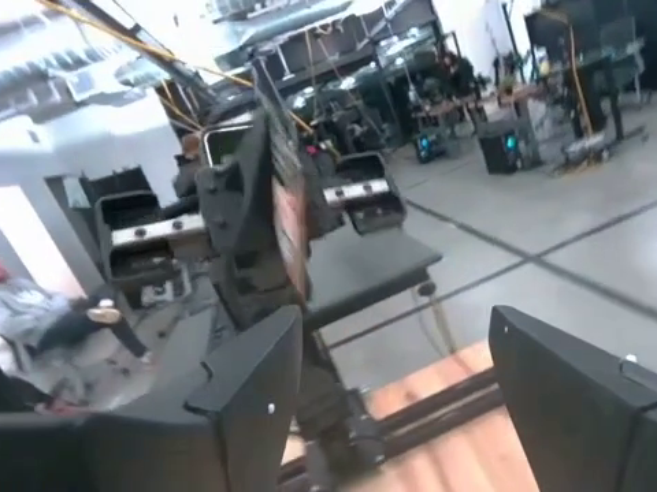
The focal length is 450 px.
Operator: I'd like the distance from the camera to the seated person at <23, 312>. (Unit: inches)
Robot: 131.2in
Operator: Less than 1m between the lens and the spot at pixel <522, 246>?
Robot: No
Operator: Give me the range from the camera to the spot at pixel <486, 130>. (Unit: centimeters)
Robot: 502.1cm
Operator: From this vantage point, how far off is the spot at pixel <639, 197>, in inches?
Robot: 121.8in
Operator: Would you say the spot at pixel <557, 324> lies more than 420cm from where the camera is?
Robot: No
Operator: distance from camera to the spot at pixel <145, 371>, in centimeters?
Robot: 346.7cm
